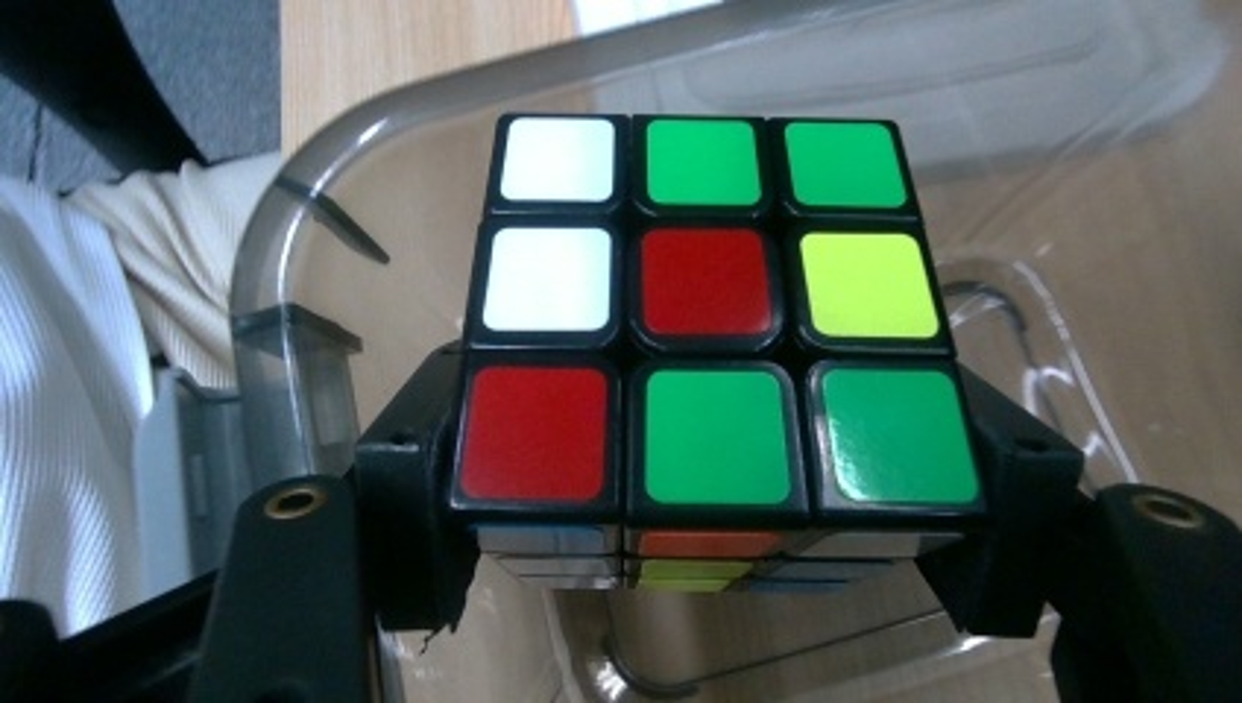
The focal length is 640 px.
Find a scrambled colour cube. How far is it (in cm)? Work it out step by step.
Location: (710, 314)
Edge pixels: (467, 352), (953, 352)
Span in pixels = 953 − 467 = 486 px
Real span ≈ 5.9 cm
Depth = focal length × real span ÷ span in pixels = 640 × 5.9 ÷ 486 = 7.8 cm
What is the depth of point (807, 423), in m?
0.074
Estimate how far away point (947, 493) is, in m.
0.069
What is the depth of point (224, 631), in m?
0.052
